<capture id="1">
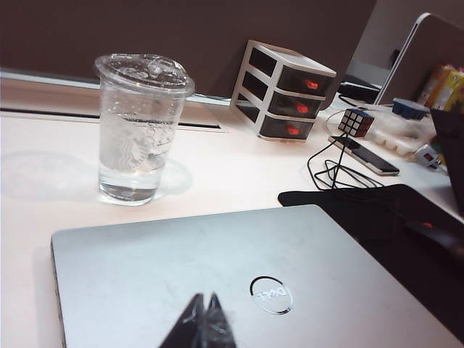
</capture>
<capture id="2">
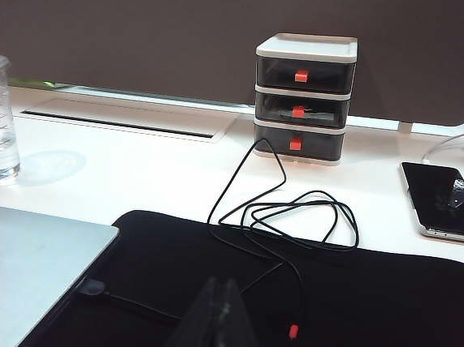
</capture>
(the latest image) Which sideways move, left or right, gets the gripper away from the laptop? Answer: right
